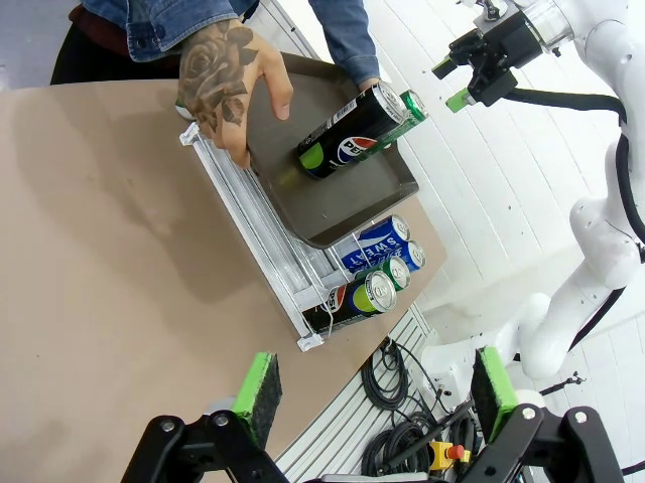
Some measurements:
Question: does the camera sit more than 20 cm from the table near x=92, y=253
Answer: yes

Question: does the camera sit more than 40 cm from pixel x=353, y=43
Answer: yes

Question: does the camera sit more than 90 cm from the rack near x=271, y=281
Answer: no

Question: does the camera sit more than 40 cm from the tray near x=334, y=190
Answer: yes

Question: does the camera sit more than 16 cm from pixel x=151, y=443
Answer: no

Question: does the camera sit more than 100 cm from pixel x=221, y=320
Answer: no

